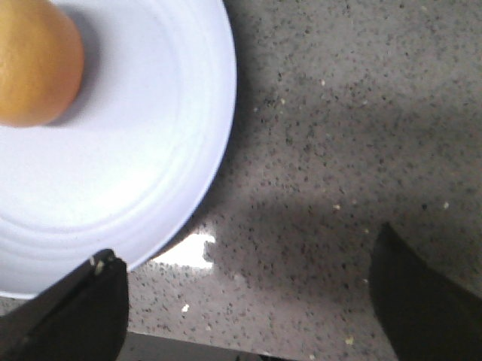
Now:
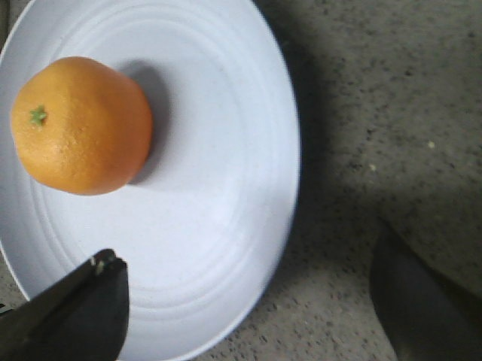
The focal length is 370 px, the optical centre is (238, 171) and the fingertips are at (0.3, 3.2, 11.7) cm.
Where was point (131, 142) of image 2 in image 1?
[70, 69]
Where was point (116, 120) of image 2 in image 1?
[59, 44]
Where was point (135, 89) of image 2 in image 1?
[72, 24]
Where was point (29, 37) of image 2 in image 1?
out of view
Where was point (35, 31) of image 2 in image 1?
out of view
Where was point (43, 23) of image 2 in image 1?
out of view
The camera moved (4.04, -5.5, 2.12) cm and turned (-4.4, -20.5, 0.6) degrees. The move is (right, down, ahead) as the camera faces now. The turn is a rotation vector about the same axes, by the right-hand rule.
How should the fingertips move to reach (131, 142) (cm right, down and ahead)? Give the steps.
In image 1: (70, 69)
Lens distortion: small
Without the rotation = (70, 69) rotated by (4.4, 20.5, -0.6) degrees = (210, 49)
Shift in y = 49 - 142 = -93 px
Pixels from centre = 49 - 171 = -122 px
Depth = (focal length × move down - pixels from centre × move ahead) / shift = (370 × (-5.5) - (-122) × 2.12) / (-93) = (-2035 - (-258.64)) / (-93) = -1776.36 / (-93) = 19.1 cm
Right of the camera = (x - centre x) × depth / focal length = (131 - 238) × 19.1 / 370 = -5.5 cm
Down from the camera = (y - centre y) × depth / focal length = (142 - 171) × 19.1 / 370 = -1.5 cm
Offset = (right, down, depth) - fingertips = (-5.5, -1.5, 19.1) - (0.3, 3.2, 11.7) = (-5.8, -4.7, 7.4) cm
Would the fingertips close on that exact spot? no
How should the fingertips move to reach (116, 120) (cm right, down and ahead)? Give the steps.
In image 1: (59, 44)
Lens distortion: small
Without the rotation = (59, 44) rotated by (4.4, 20.5, -0.6) degrees = (200, 27)
Shift in y = 27 - 120 = -93 px
Pixels from centre = 27 - 171 = -144 px
Depth = (focal length × move down - pixels from centre × move ahead) / shift = (370 × (-5.5) - (-144) × 2.12) / (-93) = (-2035 - (-305.28)) / (-93) = -1729.72 / (-93) = 18.6 cm
Right of the camera = (x - centre x) × depth / focal length = (116 - 238) × 18.6 / 370 = -6.1 cm
Down from the camera = (y - centre y) × depth / focal length = (120 - 171) × 18.6 / 370 = -2.6 cm
Offset = (right, down, depth) - fingertips = (-6.1, -2.6, 18.6) - (0.3, 3.2, 11.7) = (-6.4, -5.8, 6.9) cm
Would the fingertips close on that exact spot? no
